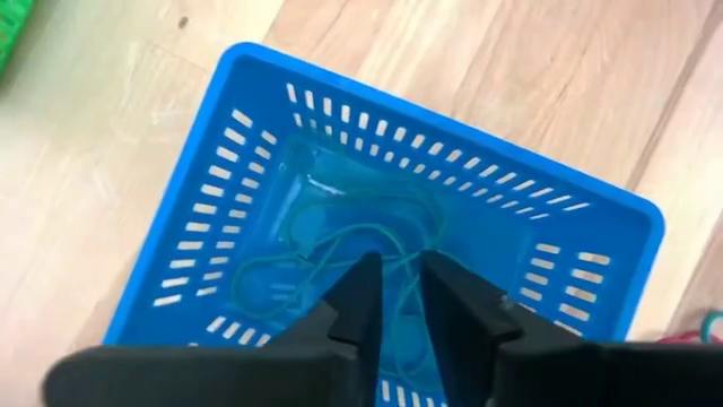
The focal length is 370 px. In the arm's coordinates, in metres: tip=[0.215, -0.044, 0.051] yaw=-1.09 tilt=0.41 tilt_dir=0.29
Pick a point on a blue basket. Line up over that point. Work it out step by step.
Blue basket: pixel (328, 173)
Going straight down, the gripper lands at: (376, 254)
Gap right in the picture ~ -0.022 m
Gap up in the picture ~ 0.038 m
Picture right, in the arm's axes = (cos(yaw), sin(yaw)) = (cos(-1.09), sin(-1.09)) = (0.462, -0.887)
Picture up, in the arm's axes = (-sin(yaw), cos(yaw)) = (0.887, 0.462)
Move = gap right * picture right + gap up * picture up = -0.022 * (0.462, -0.887) + 0.038 * (0.887, 0.462) = (0.024, 0.037) m
Target = tip + move = (0.215, -0.044) + (0.024, 0.037) = (0.239, -0.007) m
Length of the move = sqrt(0.024**2 + 0.037**2) = 0.044 m
Lined up before the move (within 0.02 m)? 0.044 >= 0.02, so no
